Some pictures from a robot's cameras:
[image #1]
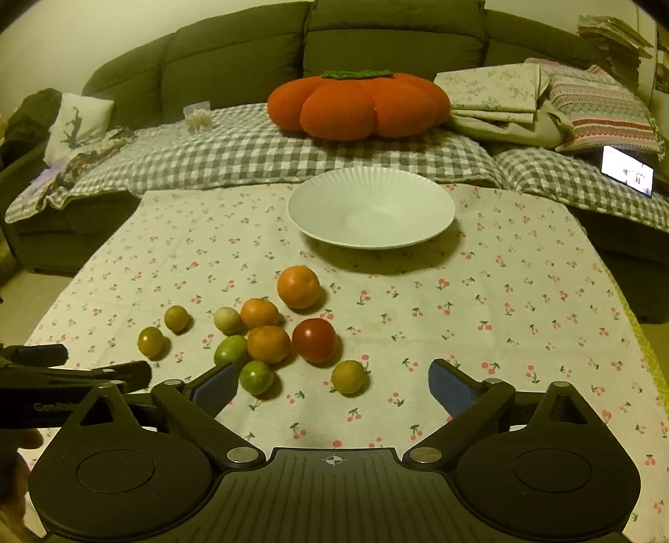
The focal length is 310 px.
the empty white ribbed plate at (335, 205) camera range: 42.3 centimetres.
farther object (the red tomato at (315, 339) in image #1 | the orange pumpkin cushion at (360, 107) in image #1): The orange pumpkin cushion.
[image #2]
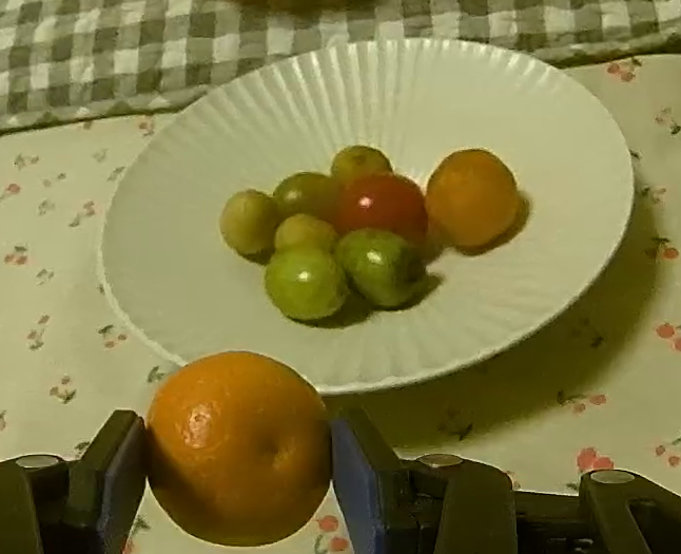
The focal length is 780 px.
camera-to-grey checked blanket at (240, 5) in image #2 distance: 43.1 centimetres.
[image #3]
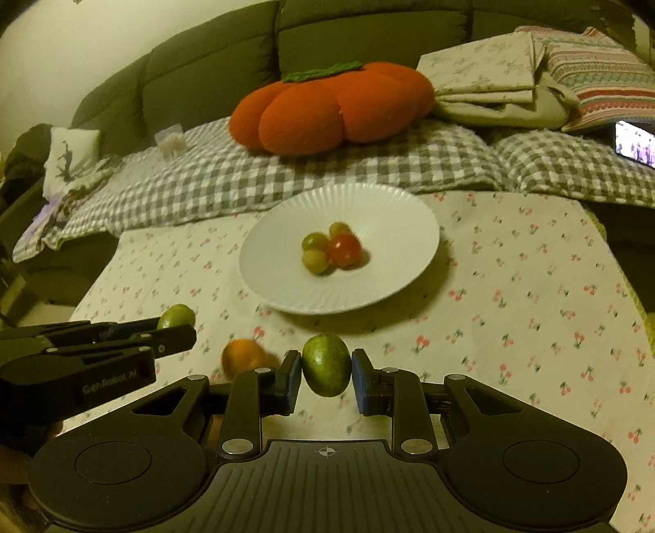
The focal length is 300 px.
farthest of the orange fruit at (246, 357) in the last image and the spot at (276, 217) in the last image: The spot at (276, 217) in the last image.
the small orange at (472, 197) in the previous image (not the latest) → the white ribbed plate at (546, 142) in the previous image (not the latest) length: 5.5 centimetres.
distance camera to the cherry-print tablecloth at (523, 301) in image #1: 29.1 centimetres.
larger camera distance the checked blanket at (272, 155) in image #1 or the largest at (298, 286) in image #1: The checked blanket.
